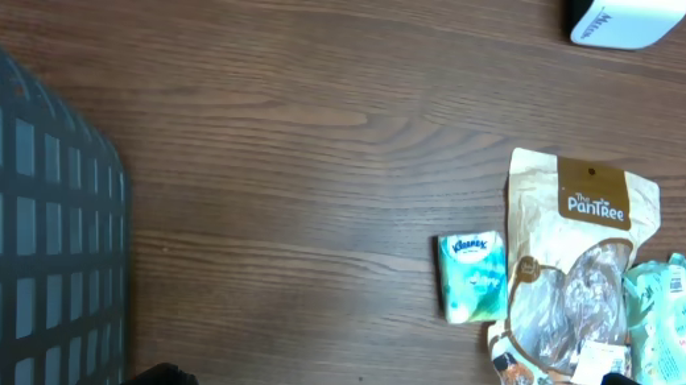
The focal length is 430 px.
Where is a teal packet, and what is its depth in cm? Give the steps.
Pixel: (472, 252)
Endpoints: (470, 235), (475, 320)
Size in the image = sqrt((475 - 470)^2 + (320 - 235)^2) = 85 px
Real size ≈ 7.3 cm
Distance from the camera = focal length * real size / size in the image = 430 * 7.3 / 85 = 36.9 cm
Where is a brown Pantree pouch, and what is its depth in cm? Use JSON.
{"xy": [583, 206], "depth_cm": 38.1}
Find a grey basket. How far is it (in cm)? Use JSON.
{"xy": [48, 179], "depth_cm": 20.3}
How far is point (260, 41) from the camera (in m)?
0.370
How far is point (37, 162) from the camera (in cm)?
19.4
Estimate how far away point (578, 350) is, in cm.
36.8
